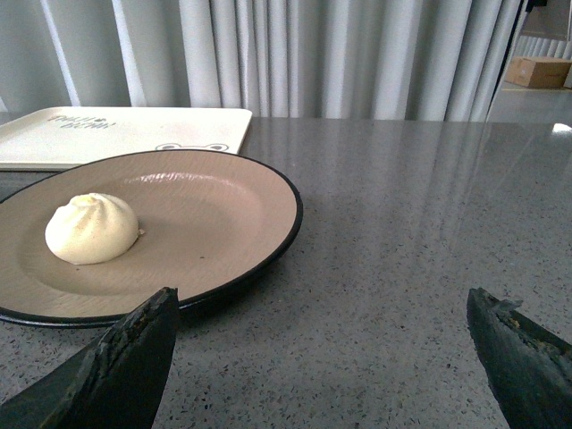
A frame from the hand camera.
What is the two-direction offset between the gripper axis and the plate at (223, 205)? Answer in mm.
63 millimetres left, 76 millimetres down
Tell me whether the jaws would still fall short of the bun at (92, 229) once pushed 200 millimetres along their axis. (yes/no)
no
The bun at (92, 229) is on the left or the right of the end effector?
left
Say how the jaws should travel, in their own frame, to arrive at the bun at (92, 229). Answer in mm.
138 millimetres left, 55 millimetres down, 125 millimetres forward
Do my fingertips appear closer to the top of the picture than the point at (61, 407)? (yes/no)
yes
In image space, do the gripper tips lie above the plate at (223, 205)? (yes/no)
no
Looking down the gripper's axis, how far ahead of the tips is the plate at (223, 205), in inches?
7.9 inches
